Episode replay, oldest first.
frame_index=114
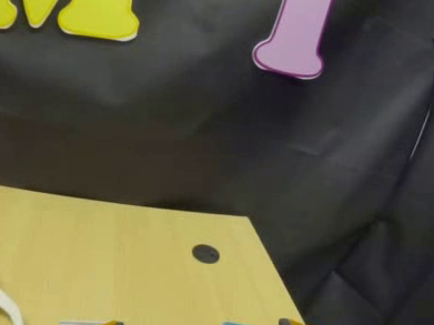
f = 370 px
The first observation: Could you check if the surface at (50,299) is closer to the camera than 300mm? nope
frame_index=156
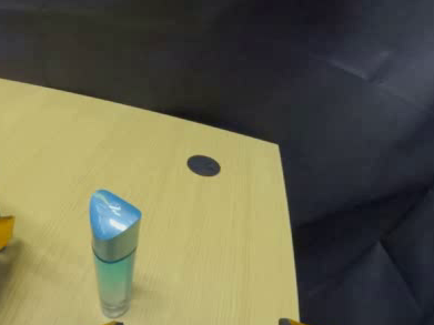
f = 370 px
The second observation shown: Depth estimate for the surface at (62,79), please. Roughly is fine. 714mm
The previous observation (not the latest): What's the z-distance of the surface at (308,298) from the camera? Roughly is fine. 1088mm
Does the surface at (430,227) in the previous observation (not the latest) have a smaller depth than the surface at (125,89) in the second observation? nope
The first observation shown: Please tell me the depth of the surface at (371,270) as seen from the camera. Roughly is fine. 968mm
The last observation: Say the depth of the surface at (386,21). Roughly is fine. 578mm
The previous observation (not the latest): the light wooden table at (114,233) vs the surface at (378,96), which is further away the surface at (378,96)
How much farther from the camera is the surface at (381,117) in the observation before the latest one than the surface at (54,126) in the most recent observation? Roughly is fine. 207mm
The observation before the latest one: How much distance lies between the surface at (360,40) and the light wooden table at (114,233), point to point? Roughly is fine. 679mm
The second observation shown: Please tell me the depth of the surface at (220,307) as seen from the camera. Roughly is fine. 373mm
